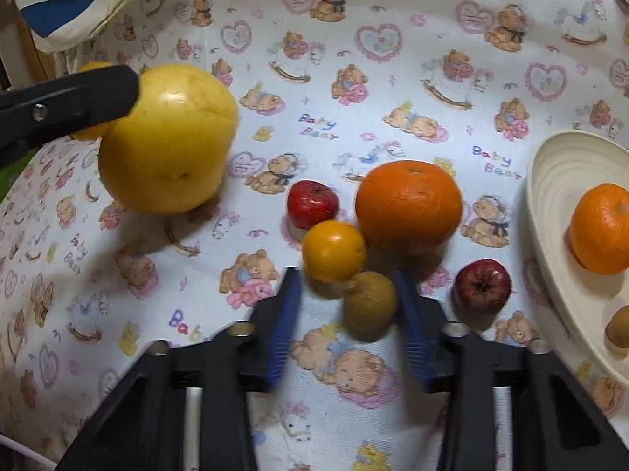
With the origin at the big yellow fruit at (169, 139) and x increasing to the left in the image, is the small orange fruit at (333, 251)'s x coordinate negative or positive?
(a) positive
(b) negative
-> (b)
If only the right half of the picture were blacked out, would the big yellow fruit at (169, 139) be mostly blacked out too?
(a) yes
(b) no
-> (b)
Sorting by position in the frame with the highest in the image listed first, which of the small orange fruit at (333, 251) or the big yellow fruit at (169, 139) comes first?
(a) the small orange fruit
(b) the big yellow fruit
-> (b)
